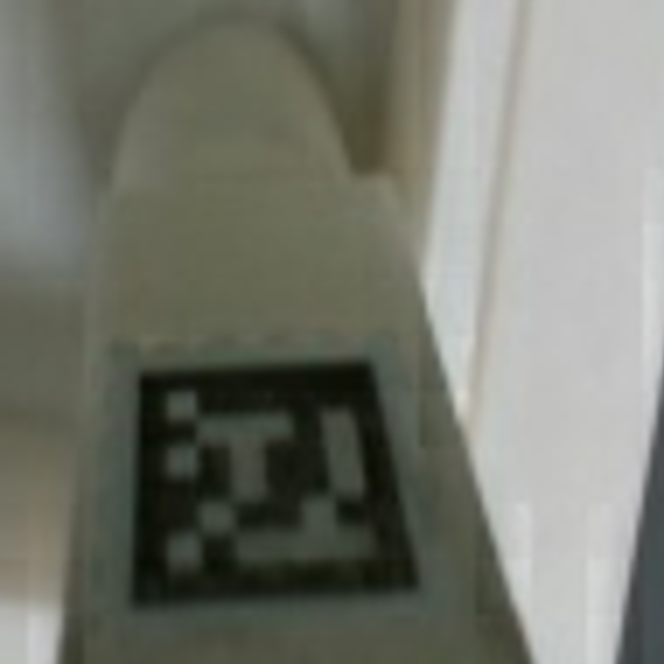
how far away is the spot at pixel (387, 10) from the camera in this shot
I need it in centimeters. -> The spot at pixel (387, 10) sits about 13.9cm away.
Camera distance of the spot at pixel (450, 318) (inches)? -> About 4.9in from the camera.
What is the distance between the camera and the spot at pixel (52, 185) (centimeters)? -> Looks like 13.8cm.
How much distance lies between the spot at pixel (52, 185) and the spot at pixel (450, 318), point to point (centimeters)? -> Close to 5.2cm.
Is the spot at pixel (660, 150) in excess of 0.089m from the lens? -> Yes
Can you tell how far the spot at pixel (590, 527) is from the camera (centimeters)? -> 13.2cm.
